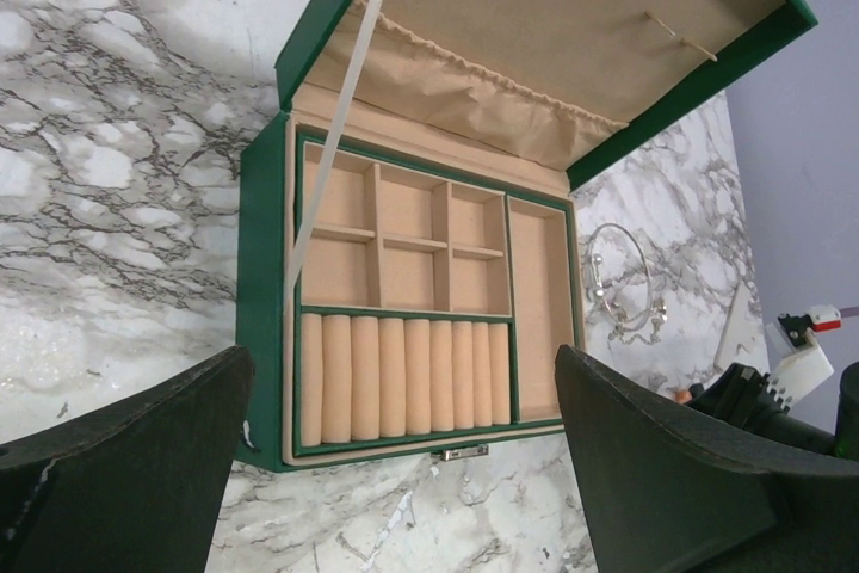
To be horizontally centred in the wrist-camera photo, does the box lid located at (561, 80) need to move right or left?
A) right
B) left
B
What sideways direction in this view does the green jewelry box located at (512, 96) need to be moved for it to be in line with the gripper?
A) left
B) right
A
